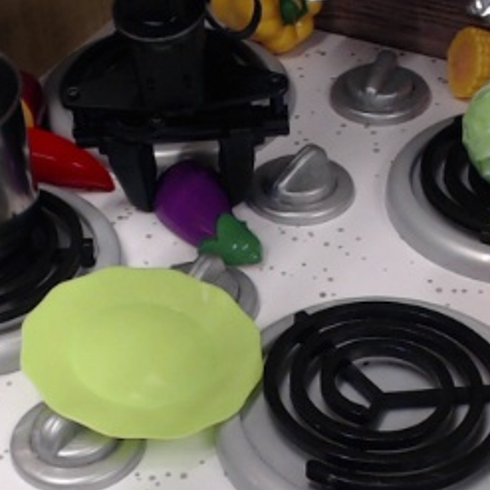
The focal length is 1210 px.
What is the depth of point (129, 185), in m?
0.574
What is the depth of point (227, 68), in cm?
55.0
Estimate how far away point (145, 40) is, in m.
0.496
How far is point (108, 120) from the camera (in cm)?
55.1
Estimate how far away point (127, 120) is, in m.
0.558
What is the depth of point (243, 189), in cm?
58.0
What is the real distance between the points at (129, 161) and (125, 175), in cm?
1.0
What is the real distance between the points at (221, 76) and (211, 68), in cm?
0.7
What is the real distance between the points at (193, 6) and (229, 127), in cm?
6.7
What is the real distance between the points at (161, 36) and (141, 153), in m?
0.082
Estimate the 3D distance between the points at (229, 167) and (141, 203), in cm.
5.0
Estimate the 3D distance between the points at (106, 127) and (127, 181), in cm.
2.9
